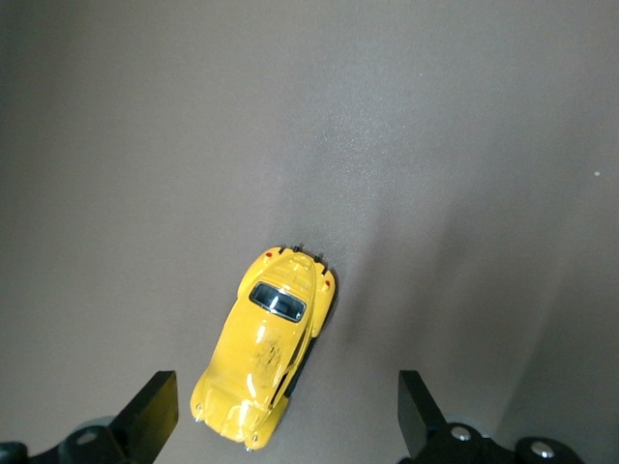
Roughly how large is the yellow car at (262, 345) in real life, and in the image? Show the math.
Real size ≈ 10.1 cm
Edge pixels: (222, 435), (304, 253)
Size in pixels = √((304 - 222)² + (435 - 253)²) = 200 px
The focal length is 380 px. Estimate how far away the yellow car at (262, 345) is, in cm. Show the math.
Depth = focal length · real size / size in pixels = 380 · 10.1 / 200 = 19.2 cm
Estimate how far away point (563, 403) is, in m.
0.18
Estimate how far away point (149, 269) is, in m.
0.22
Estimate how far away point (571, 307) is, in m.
0.18
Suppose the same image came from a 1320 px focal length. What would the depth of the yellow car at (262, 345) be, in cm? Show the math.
Depth = focal length · real size / size in pixels = 1320 · 10.1 / 200 = 66.7 cm
